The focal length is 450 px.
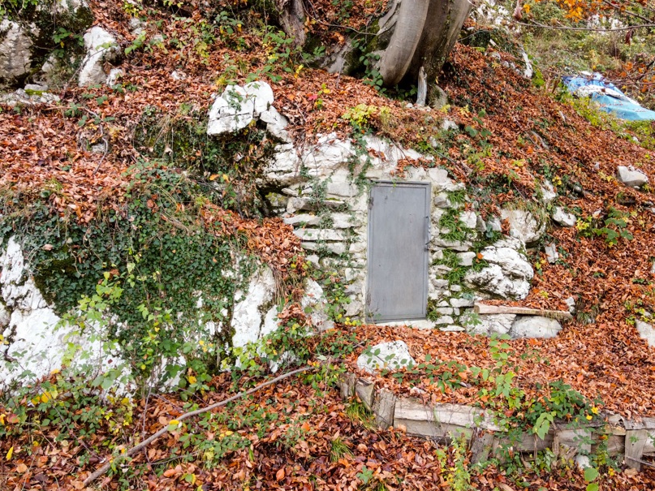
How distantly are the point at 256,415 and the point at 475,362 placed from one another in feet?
7.85

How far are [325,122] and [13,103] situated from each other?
3.99 m

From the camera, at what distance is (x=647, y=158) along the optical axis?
353 inches

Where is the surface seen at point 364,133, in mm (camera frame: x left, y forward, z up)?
(-492, 5782, 1439)

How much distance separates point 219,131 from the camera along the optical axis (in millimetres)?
5766

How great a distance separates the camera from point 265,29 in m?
7.04

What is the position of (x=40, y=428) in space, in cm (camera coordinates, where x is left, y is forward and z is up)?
(242, 400, -155)

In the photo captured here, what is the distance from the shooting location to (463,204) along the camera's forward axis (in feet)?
19.6

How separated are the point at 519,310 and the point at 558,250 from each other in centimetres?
143

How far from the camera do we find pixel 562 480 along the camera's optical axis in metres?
3.87

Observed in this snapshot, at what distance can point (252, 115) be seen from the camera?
19.0 ft

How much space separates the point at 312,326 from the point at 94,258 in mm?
2303

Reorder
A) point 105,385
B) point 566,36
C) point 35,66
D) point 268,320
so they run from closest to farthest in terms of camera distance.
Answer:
point 105,385
point 268,320
point 35,66
point 566,36

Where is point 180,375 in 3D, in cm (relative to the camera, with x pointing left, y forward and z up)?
(145, 461, -130)

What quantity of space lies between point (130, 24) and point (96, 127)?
6.56 feet

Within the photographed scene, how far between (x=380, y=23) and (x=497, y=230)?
3.55 m

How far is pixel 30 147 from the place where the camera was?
5476 millimetres

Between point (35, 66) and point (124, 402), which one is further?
point (35, 66)

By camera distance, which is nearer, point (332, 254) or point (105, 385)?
point (105, 385)

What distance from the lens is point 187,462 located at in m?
3.90

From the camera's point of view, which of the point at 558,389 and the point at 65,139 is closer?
the point at 558,389

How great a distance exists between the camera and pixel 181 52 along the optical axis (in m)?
6.58

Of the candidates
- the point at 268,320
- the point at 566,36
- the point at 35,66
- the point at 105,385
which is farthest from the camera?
the point at 566,36
